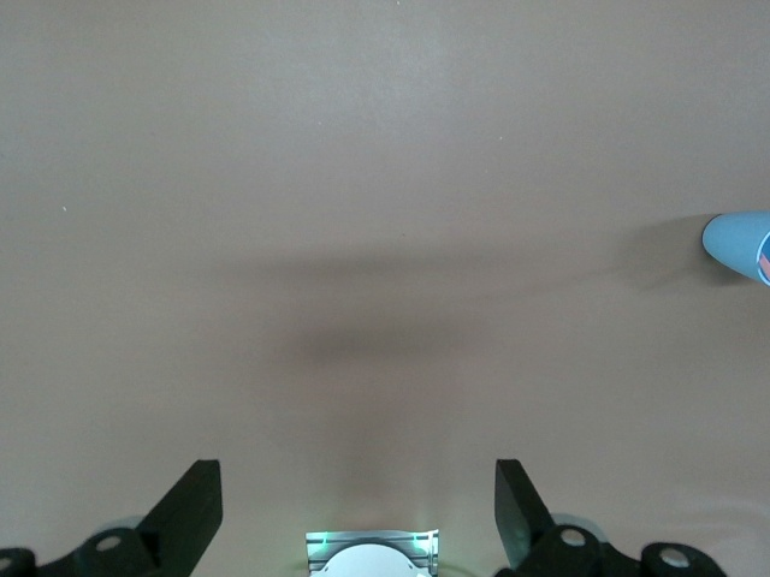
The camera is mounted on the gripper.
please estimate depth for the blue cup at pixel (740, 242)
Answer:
Approx. 48.4 centimetres
